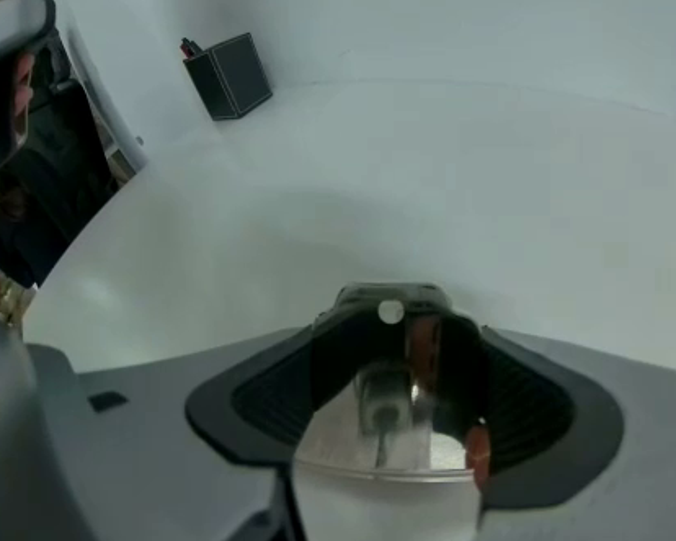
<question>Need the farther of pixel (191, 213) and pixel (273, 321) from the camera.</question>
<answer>Pixel (191, 213).</answer>
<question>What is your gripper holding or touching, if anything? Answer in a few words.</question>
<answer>A clear, shiny object</answer>
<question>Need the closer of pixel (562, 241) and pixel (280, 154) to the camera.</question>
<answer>Pixel (562, 241).</answer>
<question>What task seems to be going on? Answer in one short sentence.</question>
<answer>You seem to be handling a clear, shiny object over a white table.</answer>
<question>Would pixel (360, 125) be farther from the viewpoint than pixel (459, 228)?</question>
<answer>Yes.</answer>
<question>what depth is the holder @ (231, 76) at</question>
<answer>30.8 centimeters.</answer>
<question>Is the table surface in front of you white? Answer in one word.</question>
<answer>Yes</answer>
